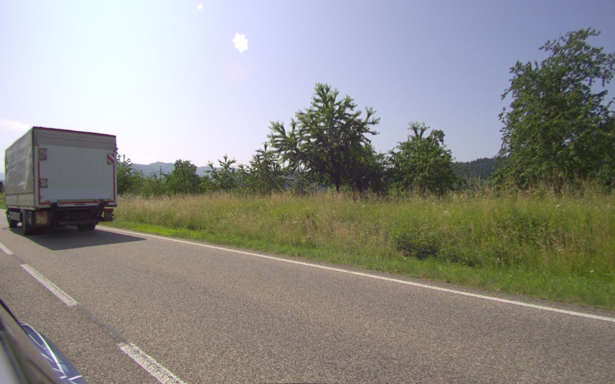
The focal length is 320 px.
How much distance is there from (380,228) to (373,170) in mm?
10506

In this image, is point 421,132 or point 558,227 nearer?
point 558,227

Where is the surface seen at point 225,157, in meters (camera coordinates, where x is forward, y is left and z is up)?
(32.03, 7.74, 3.24)

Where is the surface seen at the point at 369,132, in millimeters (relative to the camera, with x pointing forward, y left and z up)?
(20285, -4215, 3610)

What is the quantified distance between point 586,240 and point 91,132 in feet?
45.0

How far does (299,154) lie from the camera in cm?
1992

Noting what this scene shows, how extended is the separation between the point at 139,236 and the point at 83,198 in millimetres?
2443

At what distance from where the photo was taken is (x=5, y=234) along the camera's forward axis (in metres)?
13.3

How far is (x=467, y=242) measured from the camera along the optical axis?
7.30m

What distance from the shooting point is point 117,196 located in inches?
437

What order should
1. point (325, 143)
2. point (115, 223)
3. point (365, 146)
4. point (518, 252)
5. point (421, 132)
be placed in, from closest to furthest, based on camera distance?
point (518, 252)
point (115, 223)
point (421, 132)
point (325, 143)
point (365, 146)

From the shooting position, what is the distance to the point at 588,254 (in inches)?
244

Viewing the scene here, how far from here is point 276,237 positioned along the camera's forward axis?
9.71m

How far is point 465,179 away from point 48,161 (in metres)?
18.4

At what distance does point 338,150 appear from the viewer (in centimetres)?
1989

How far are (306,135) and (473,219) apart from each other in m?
13.9

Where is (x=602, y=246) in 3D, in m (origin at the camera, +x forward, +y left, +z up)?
(6.28, -5.91, -1.06)

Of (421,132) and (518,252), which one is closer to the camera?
(518,252)

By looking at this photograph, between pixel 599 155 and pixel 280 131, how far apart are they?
15714 mm

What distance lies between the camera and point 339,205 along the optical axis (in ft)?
38.5

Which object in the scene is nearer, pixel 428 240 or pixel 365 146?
pixel 428 240

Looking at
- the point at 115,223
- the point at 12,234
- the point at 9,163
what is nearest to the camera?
the point at 115,223

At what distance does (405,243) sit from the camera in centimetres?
798
